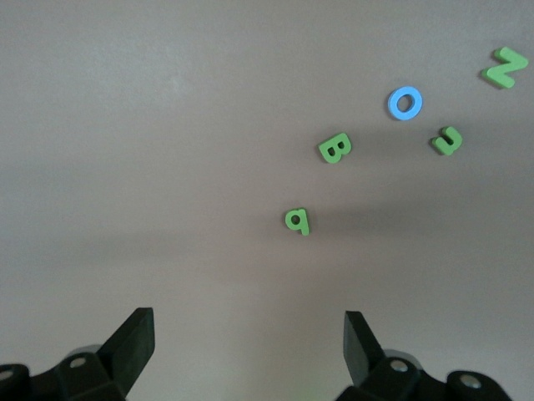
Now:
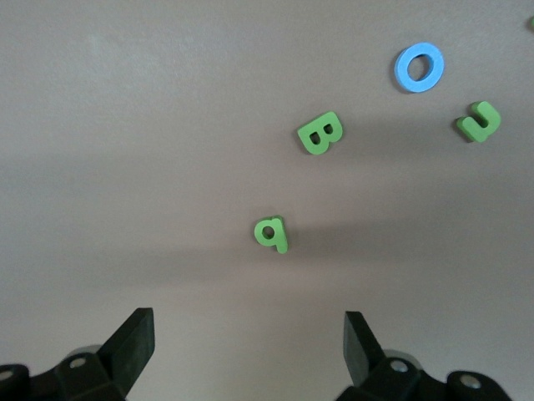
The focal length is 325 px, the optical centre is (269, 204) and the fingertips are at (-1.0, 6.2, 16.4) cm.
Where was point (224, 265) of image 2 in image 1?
[260, 244]
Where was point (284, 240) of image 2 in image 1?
[307, 225]
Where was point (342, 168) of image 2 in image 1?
[350, 173]
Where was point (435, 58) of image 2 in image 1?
[416, 97]
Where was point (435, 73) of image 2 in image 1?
[416, 107]
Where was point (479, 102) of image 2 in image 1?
[447, 127]
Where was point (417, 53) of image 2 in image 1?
[404, 93]
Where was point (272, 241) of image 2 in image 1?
[298, 226]
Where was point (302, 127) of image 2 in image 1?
[322, 143]
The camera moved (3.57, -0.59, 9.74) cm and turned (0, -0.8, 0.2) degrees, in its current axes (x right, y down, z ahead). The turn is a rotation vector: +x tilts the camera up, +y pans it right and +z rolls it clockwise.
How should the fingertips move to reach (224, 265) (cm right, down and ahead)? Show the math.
In image 1: (260, 244)
Lens distortion: small
Corrected for the turn = (260, 244) rotated by (0, 0.8, -0.2) degrees = (265, 244)
Parallax in x = 265 - 224 = 41 px
Pixels from centre = 265 - 269 = -4 px
Depth = (focal length × move right - pixels from centre × move ahead) / parallax = (325 × 3.57 - (-4) × 9.74) / 41 = (1160.25 - (-38.96)) / 41 = 1199.21 / 41 = 29.2 cm
Right of the camera = (x - centre x) × depth / focal length = (224 - 269) × 29.2 / 325 = -4.0 cm
Down from the camera = (y - centre y) × depth / focal length = (265 - 204) × 29.2 / 325 = 5.5 cm
From the fingertips = (right, down, depth) - fingertips = (-4.0, 5.5, 29.2) - (-1.0, 6.2, 16.4) = (-3.0, -0.7, 12.8) cm
Between the fingers? no
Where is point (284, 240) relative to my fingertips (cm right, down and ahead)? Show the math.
In image 1: (307, 225)
Lens distortion: small
Corrected for the turn = (307, 225) rotated by (0, 0.8, -0.2) degrees = (312, 225)
Parallax in x = 312 - 284 = 28 px
Pixels from centre = 312 - 269 = 43 px
Depth = (focal length × move right - pixels from centre × move ahead) / parallax = (325 × 3.57 - 43 × 9.74) / 28 = (1160.25 - 418.82) / 28 = 741.43 / 28 = 26.5 cm
Right of the camera = (x - centre x) × depth / focal length = (284 - 269) × 26.5 / 325 = 1.2 cm
Down from the camera = (y - centre y) × depth / focal length = (240 - 204) × 26.5 / 325 = 2.9 cm
From the fingertips = (right, down, depth) - fingertips = (1.2, 2.9, 26.5) - (-1.0, 6.2, 16.4) = (2.2, -3.3, 10.1) cm
Between the fingers? no
